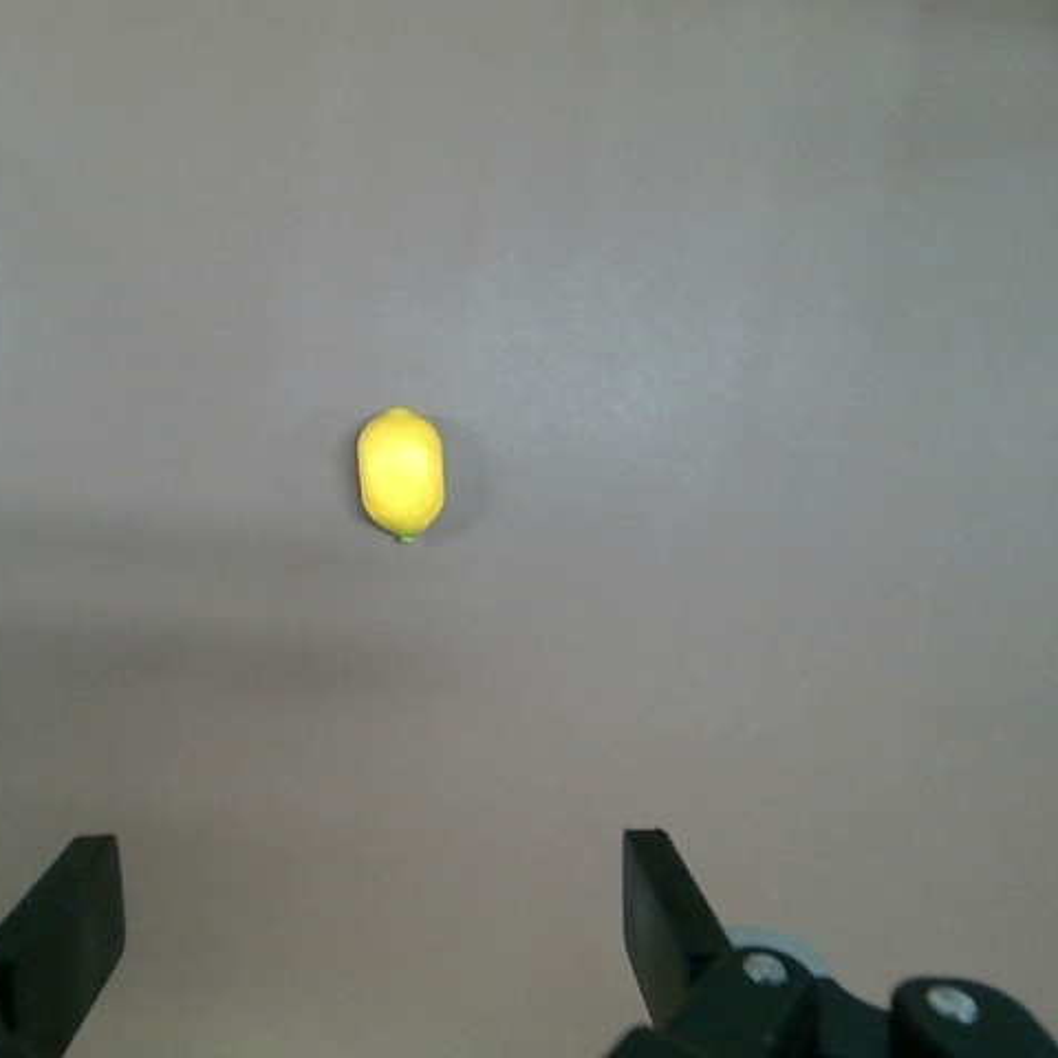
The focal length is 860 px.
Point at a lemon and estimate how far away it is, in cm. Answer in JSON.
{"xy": [397, 446], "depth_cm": 55.6}
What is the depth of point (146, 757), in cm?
63.7
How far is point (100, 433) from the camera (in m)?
0.609
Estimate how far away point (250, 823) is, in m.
0.643
